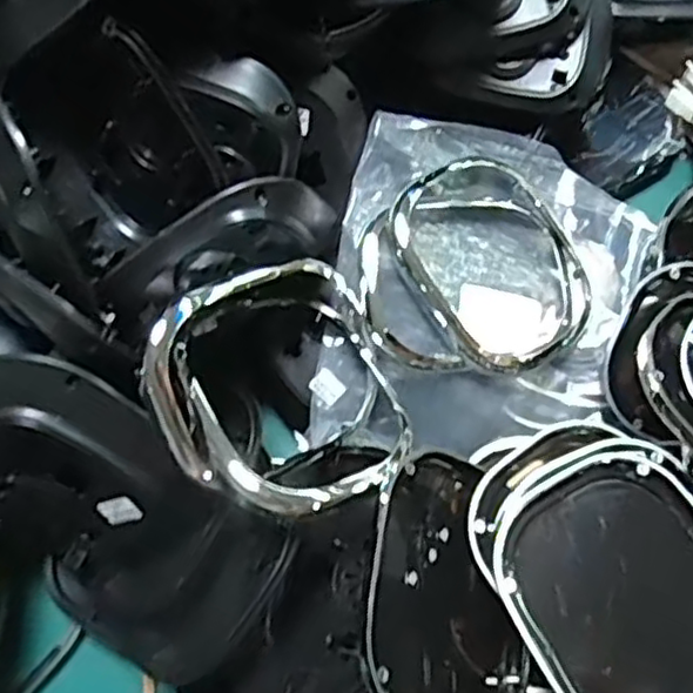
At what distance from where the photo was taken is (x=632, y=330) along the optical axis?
0.50 meters

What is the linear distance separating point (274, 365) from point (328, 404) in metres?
0.04

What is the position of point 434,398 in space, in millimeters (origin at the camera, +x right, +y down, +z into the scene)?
(56, 33, 488)

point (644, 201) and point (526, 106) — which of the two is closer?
point (526, 106)

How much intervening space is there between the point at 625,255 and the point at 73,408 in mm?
354

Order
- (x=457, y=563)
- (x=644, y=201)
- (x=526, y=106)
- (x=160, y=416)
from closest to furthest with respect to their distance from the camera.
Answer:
(x=160, y=416) → (x=457, y=563) → (x=526, y=106) → (x=644, y=201)

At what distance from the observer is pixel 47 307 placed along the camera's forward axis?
0.40 meters

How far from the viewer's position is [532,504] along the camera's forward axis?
417 millimetres

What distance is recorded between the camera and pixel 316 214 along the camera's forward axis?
0.47m

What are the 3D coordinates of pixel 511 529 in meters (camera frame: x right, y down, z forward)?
(0.088, 0.097, 0.406)

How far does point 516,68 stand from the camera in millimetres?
514

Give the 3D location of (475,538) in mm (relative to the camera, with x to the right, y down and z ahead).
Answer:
(72, 106, 427)

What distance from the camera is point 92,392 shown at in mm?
409

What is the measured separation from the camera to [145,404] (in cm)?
42.1

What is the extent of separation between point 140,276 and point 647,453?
0.974 feet

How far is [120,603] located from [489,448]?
8.99 inches

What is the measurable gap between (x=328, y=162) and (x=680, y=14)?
0.30 m

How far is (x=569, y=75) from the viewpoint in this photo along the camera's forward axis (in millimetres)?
510

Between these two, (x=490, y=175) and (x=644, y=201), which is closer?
(x=490, y=175)

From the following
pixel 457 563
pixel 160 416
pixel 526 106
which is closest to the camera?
pixel 160 416

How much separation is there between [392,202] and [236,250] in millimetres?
112

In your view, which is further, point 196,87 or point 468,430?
point 468,430

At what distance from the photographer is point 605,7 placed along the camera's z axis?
534mm
